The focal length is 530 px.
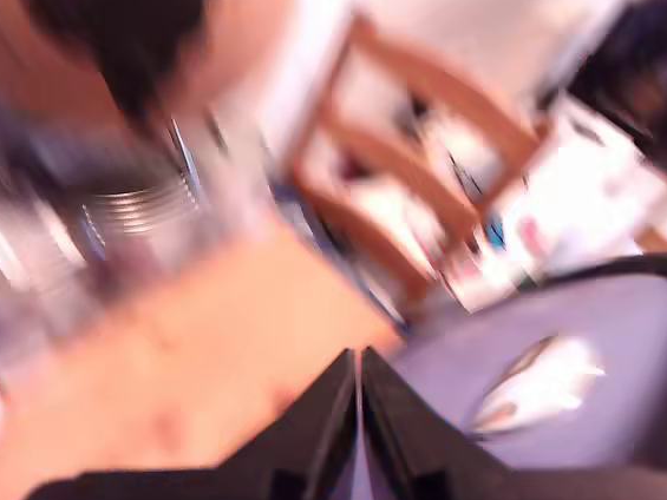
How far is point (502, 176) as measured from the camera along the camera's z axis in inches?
28.89

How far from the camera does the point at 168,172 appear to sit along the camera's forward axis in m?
0.519

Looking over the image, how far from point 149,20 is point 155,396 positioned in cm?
32.3

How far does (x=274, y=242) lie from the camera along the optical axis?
64.2 cm

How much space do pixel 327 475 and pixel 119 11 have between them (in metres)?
0.293

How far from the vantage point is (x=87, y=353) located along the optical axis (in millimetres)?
491

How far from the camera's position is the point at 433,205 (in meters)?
0.814

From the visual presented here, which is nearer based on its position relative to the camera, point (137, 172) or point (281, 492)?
point (281, 492)

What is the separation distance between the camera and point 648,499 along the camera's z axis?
53 mm

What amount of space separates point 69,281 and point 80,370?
0.295 feet

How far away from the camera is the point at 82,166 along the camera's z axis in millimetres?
495

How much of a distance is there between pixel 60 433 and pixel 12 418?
4.1 centimetres

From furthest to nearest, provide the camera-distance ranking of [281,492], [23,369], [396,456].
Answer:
[23,369] > [396,456] > [281,492]

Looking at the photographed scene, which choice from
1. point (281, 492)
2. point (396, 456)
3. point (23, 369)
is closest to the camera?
point (281, 492)

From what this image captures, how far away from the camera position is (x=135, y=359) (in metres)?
0.500

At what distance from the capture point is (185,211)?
502 mm

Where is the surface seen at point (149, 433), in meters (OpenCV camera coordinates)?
(-0.157, 0.157, 0.463)

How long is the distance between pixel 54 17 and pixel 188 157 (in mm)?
247

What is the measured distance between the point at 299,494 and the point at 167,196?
46.3cm

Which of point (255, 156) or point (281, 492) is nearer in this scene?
point (281, 492)

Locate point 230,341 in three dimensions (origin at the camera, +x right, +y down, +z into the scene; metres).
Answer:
(-0.103, 0.092, 0.538)

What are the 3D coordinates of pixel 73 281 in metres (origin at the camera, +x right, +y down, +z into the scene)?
(-0.216, 0.026, 0.449)

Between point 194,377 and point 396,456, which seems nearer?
point 396,456
